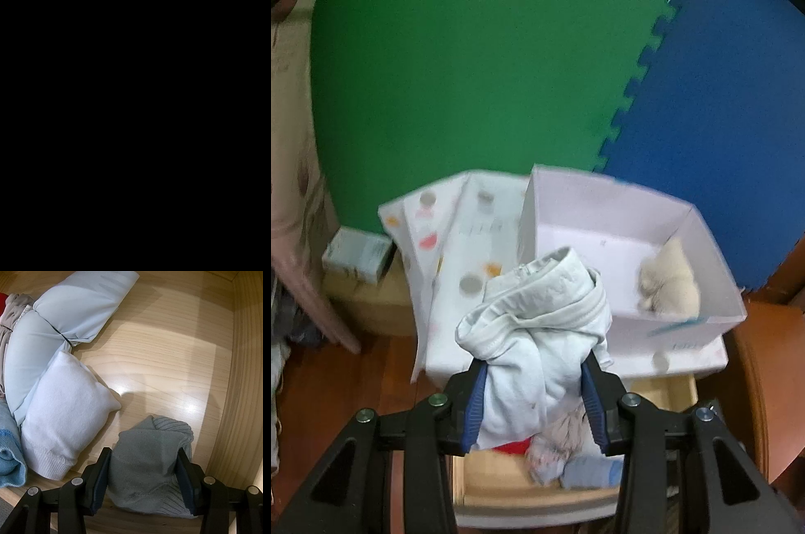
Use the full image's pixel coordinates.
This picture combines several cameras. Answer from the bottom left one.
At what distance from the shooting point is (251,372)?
0.102 meters

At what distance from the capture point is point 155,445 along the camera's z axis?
0.338ft

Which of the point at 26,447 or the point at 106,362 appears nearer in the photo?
the point at 26,447

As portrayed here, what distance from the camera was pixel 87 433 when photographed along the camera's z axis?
0.118m

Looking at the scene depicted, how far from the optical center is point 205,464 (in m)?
0.141

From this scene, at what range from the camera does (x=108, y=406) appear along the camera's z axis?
0.122 metres

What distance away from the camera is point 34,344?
0.108 m

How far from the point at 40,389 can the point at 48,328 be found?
5.5 cm

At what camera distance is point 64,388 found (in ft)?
0.345

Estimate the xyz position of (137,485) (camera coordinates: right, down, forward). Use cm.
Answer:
(0.3, 5.5, 9.2)

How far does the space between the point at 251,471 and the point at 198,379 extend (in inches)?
3.87

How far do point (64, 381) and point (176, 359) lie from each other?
103 millimetres

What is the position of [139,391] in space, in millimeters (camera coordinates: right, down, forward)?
(7, -11, 146)

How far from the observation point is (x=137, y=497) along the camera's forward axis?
0.091m

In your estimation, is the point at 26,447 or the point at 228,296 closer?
the point at 26,447

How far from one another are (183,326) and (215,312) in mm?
51
